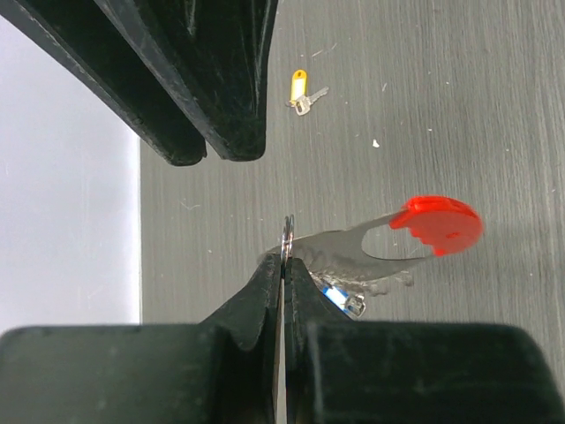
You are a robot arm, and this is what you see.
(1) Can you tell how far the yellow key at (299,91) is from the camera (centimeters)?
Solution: 50.9 cm
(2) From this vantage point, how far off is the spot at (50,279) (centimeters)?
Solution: 66.0 cm
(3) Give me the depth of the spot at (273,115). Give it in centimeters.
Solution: 54.3 cm
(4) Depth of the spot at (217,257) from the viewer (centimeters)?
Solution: 61.0 cm
